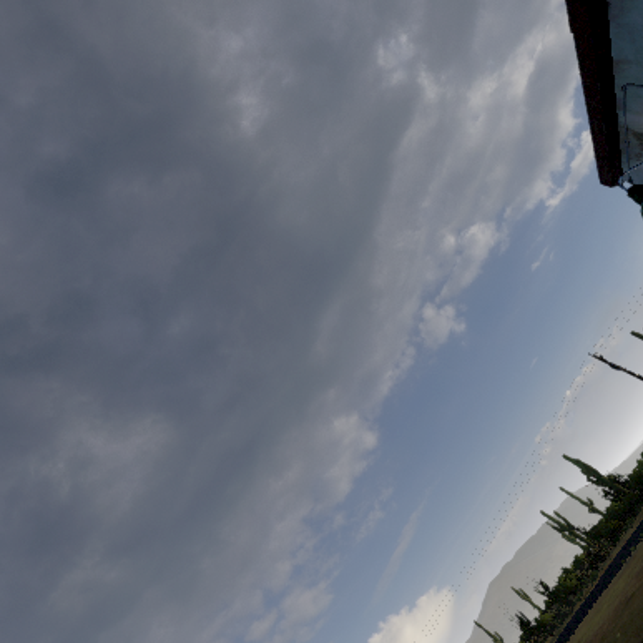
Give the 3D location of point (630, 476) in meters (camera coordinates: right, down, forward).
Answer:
(35.17, 18.19, 59.16)

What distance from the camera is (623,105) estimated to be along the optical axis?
5605 millimetres

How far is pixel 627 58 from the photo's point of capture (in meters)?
4.99

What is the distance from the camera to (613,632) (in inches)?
653

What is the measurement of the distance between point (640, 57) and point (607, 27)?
0.43m

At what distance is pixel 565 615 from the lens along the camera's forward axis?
34.2 meters

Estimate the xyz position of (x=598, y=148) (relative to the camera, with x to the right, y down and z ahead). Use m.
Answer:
(3.15, -1.86, 6.52)

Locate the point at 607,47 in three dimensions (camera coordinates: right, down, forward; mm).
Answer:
(2365, -2187, 4897)

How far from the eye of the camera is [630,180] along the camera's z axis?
7010 millimetres

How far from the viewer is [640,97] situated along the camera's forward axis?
212 inches

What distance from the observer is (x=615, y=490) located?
5951cm

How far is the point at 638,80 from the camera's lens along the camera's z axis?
203 inches

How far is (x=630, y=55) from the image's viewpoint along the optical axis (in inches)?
194
